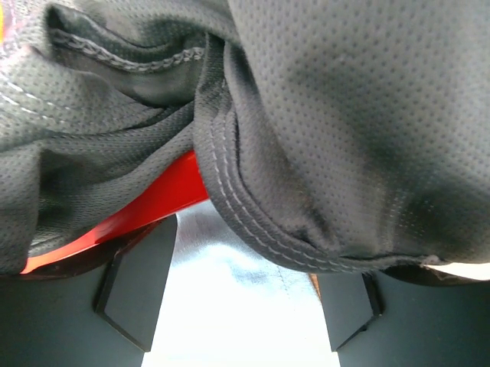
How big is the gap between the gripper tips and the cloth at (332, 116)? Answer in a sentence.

It measures 10.4 cm.

